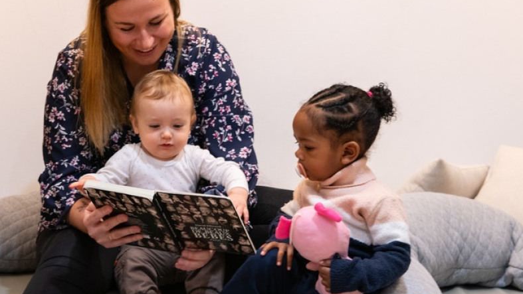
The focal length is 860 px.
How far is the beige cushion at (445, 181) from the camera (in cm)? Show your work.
Opposite edges: (400, 191), (489, 166)
Real size: about 27.7 cm
Size in the image = sqrt((489 - 400)^2 + (191 - 166)^2) = 92 px
Depth = focal length * real size / size in the image = 860 * 27.7 / 92 = 258.9 cm
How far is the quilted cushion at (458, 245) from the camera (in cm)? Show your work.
Opposite edges: (410, 239), (514, 239)
Real size: about 25.9 cm
Size in the image = 514 - 410 = 104 px
Depth = focal length * real size / size in the image = 860 * 25.9 / 104 = 214.2 cm
